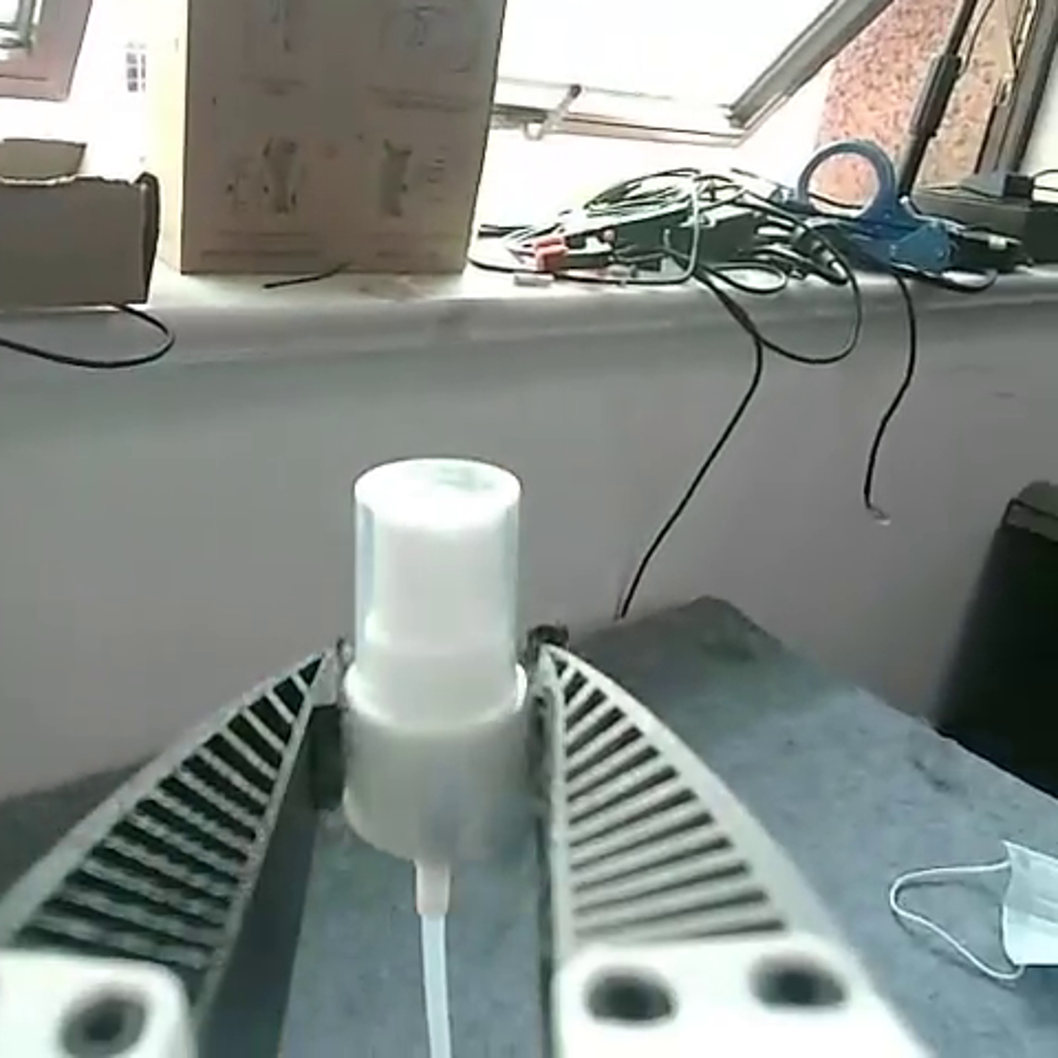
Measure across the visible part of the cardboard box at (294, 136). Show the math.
Actual span: about 18.5 cm
Opposite edges: (153, 136), (486, 136)
Apparent span = 486 - 153 = 333 px
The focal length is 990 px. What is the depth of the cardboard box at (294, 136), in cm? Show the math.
Depth = focal length * actual span / apparent span = 990 * 18.5 / 333 = 55.0 cm
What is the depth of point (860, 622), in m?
1.036
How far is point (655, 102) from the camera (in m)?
1.247
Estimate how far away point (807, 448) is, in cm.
84.8
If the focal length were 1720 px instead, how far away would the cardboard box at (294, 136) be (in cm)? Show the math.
Depth = focal length * actual span / apparent span = 1720 * 18.5 / 333 = 95.6 cm
